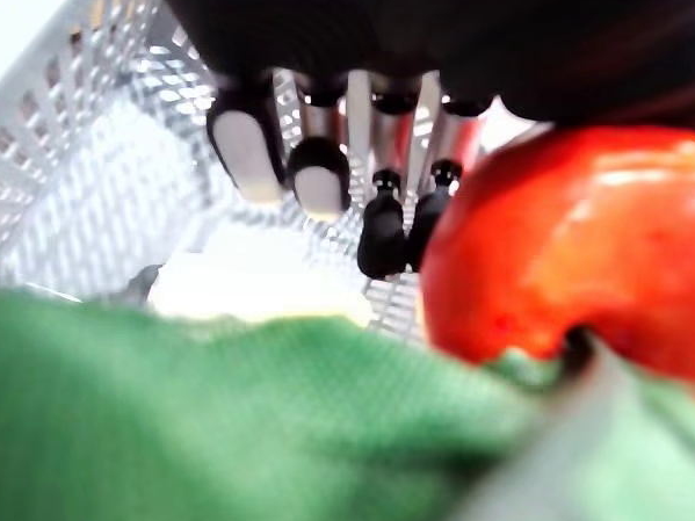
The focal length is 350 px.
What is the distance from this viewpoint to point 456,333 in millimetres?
74

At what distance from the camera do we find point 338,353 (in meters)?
0.06

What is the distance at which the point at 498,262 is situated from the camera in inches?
2.57

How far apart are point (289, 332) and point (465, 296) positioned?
36mm

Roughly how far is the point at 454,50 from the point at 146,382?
0.07m

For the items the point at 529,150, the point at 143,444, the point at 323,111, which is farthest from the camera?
the point at 323,111

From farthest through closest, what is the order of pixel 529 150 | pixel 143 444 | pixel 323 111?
pixel 323 111 > pixel 529 150 > pixel 143 444

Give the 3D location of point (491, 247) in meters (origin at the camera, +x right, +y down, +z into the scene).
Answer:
(0.028, -0.002, 0.066)

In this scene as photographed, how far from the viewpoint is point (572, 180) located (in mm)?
59

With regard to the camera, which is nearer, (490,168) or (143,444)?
(143,444)

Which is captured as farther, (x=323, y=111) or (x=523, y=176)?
(x=323, y=111)

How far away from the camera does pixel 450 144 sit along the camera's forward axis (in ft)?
0.36

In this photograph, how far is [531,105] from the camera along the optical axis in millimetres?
61

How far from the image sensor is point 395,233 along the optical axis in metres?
0.12

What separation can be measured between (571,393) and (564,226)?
2.9 cm

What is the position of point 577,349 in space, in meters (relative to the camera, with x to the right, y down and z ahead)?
(0.046, 0.018, 0.067)

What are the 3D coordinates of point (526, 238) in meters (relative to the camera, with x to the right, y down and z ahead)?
(0.032, -0.004, 0.062)

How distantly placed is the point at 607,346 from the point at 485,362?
0.076 ft

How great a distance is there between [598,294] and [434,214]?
0.06 metres

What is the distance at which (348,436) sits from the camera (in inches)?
2.14

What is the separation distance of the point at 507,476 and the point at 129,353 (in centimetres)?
5.9

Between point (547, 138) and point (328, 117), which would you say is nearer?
point (547, 138)

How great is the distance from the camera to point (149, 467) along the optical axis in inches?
1.74
